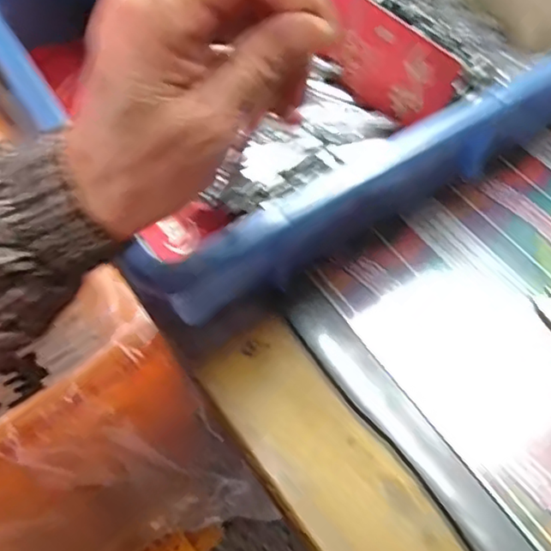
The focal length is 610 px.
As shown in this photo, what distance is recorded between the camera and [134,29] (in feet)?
0.62

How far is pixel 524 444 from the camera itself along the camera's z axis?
12.11 inches

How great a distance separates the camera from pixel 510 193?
15.40 inches

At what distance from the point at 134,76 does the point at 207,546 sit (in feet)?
2.64

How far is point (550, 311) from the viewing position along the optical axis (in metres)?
0.34

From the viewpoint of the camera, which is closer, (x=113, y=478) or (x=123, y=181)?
(x=123, y=181)

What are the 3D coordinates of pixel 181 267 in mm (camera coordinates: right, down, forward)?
(-42, -4, 275)

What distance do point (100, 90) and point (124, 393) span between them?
384 millimetres

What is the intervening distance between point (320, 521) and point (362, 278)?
5.36 inches

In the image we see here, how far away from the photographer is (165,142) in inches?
7.95

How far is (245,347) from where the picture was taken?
1.095ft

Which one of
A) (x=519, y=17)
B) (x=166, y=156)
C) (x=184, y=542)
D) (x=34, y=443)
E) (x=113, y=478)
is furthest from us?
(x=184, y=542)

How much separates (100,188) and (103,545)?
50.4 cm

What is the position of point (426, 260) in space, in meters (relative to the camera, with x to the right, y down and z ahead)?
(0.092, -0.009, 0.366)

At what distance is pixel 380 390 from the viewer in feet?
1.06

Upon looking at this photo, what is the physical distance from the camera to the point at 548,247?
1.214 feet

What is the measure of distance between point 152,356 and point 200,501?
7.82 inches

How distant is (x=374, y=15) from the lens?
39.0 centimetres

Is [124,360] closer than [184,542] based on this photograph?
Yes

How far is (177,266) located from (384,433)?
13.3cm

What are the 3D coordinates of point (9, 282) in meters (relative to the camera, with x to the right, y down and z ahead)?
(-0.090, 0.002, 0.216)

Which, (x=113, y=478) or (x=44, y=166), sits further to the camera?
(x=113, y=478)

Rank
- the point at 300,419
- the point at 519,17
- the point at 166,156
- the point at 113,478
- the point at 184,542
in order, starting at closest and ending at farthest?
the point at 166,156 < the point at 300,419 < the point at 519,17 < the point at 113,478 < the point at 184,542
